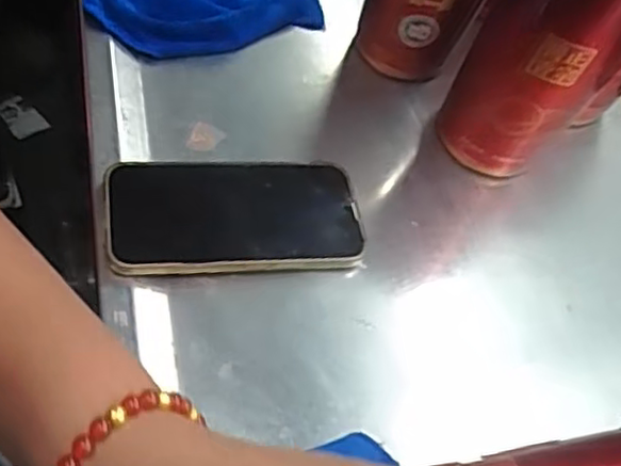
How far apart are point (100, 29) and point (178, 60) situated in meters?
0.06

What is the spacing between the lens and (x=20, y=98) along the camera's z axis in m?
1.22

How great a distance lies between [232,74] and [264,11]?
5.9 cm

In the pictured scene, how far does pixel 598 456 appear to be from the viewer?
278 mm

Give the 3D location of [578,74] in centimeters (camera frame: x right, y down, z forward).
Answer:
(15.0, -9.0, 41.7)

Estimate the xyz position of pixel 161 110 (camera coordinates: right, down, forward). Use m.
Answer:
(-0.104, -0.085, 0.480)

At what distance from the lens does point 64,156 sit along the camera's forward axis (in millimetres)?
1271

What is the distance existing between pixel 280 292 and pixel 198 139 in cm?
12.5

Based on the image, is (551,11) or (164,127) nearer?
(551,11)

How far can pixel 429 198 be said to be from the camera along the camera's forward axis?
0.49 meters

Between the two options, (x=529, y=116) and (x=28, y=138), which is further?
(x=28, y=138)

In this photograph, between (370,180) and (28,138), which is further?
(28,138)

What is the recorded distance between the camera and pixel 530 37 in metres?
0.41

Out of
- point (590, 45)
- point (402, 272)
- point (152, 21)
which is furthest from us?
point (152, 21)

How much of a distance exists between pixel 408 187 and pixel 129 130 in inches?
7.61

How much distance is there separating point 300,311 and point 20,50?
990 mm

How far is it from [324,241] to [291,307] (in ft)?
0.15

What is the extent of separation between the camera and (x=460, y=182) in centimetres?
50.6

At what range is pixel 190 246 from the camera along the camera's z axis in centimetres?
40.3

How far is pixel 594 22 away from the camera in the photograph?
1.277 ft

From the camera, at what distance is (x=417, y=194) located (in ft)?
1.60

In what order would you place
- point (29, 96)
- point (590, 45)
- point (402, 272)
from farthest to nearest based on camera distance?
point (29, 96) → point (402, 272) → point (590, 45)

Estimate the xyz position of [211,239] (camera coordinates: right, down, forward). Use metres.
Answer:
(-0.059, 0.004, 0.409)
